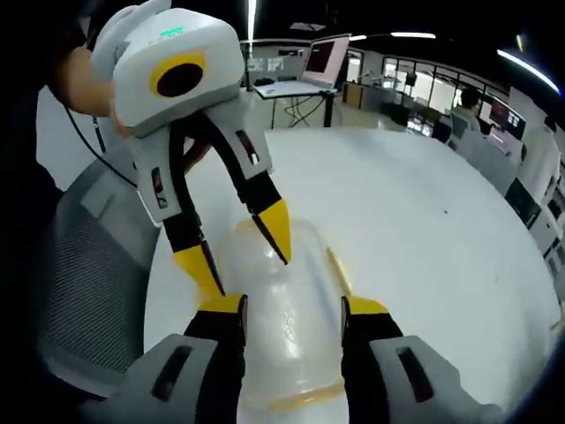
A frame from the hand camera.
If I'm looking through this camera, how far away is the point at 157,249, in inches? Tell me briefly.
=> The z-distance from the camera to the point at 157,249 is 10.0in.
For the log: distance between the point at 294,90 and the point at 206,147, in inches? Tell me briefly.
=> The point at 294,90 and the point at 206,147 are 22.7in apart.
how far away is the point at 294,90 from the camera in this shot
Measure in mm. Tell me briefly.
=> The camera is separated from the point at 294,90 by 559mm.
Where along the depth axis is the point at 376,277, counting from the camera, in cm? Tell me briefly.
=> The point at 376,277 appears at a camera distance of 22.5cm.
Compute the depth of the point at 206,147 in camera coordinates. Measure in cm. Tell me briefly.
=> The point at 206,147 is at a depth of 14.1cm.
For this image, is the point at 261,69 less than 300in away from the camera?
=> yep
